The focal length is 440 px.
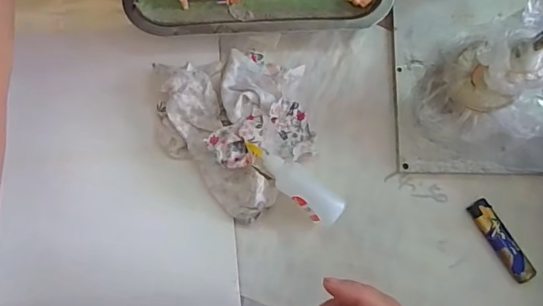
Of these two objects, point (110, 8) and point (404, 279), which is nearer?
point (404, 279)

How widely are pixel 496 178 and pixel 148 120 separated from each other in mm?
342

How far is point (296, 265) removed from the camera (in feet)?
1.351

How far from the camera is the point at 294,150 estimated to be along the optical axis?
0.410 meters

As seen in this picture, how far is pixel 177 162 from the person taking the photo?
429mm

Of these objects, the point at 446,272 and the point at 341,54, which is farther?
the point at 341,54

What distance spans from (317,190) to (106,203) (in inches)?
7.88

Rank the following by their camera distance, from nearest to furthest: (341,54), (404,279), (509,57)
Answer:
1. (509,57)
2. (404,279)
3. (341,54)

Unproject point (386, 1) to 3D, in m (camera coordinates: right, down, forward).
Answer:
(0.112, -0.147, 0.432)

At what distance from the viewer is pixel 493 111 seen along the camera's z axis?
15.83 inches

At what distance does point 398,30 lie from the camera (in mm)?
446

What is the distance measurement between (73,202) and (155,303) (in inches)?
4.78

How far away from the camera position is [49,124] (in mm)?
424

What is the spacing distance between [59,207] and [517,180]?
432mm

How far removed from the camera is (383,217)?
1.376ft

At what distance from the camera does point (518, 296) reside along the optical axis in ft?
1.327

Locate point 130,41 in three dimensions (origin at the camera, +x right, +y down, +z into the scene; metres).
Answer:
(-0.145, -0.115, 0.456)

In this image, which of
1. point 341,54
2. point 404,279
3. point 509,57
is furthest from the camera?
point 341,54

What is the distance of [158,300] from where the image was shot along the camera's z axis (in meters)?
0.409

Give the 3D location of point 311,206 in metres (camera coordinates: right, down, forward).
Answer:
(0.035, 0.047, 0.389)

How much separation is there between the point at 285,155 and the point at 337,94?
88 millimetres

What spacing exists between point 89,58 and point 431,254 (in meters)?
0.386
